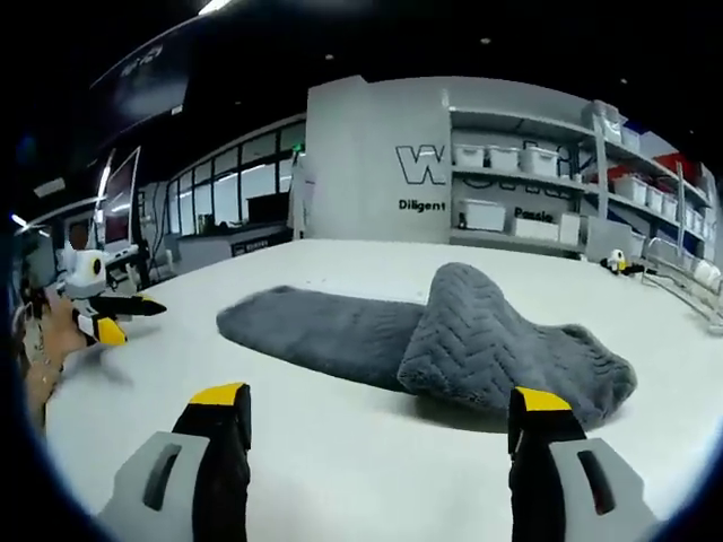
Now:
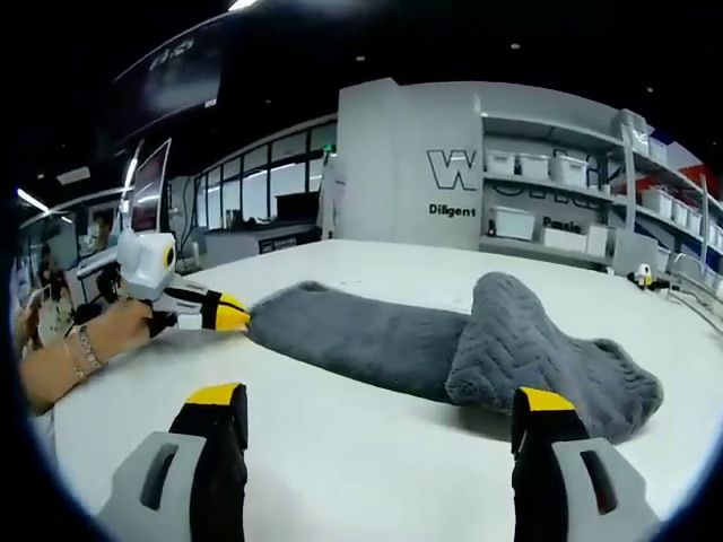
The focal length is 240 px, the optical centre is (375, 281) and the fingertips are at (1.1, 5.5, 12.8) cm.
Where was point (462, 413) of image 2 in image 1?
[418, 402]
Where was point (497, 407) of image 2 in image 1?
[448, 395]
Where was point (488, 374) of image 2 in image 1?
[438, 363]
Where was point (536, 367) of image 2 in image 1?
[490, 355]
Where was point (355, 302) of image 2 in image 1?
[320, 299]
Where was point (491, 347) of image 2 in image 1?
[443, 336]
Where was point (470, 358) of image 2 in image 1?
[422, 348]
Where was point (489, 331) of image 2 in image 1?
[442, 320]
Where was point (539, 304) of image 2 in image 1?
[498, 292]
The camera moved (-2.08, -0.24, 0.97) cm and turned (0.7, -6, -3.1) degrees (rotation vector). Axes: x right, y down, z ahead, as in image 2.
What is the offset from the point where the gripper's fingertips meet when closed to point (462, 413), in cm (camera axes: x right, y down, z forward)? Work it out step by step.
Same point in image 1: (418, 402)
Lens distortion: too large to triangulate
Depth ≈ 16.6 cm
Right of the camera ≈ 7.2 cm
Down from the camera ≈ 10.8 cm
From the fingertips = (right, down, depth) - fingertips = (7.2, 10.8, 16.6) - (1.1, 5.5, 12.8) = (6.1, 5.3, 3.8) cm
Would the fingertips close on that exact spot? no
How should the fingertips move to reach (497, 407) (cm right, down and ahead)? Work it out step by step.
Same point in image 1: (448, 395)
Lens distortion: too large to triangulate
Depth ≈ 14.0 cm
Right of the camera ≈ 8.9 cm
Down from the camera ≈ 9.1 cm
From the fingertips = (right, down, depth) - fingertips = (8.9, 9.1, 14.0) - (1.1, 5.5, 12.8) = (7.8, 3.6, 1.2) cm
Would the fingertips close on that exact spot? no
